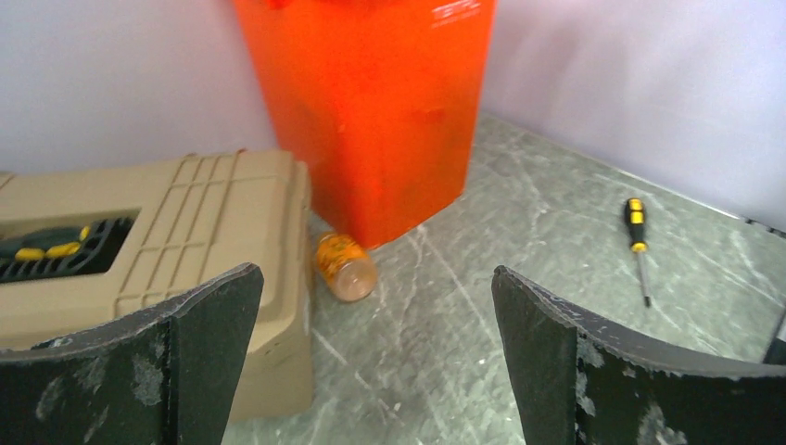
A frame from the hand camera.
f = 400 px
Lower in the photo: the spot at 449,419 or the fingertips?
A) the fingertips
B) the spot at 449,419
B)

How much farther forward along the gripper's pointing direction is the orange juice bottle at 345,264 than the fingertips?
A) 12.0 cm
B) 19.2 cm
B)

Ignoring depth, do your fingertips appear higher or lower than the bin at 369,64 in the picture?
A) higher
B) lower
B)

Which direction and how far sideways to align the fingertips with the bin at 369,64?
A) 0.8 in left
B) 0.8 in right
A)

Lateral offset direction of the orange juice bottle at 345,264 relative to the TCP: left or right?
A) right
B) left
B)

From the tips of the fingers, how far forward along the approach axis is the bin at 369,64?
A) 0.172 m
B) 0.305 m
B)

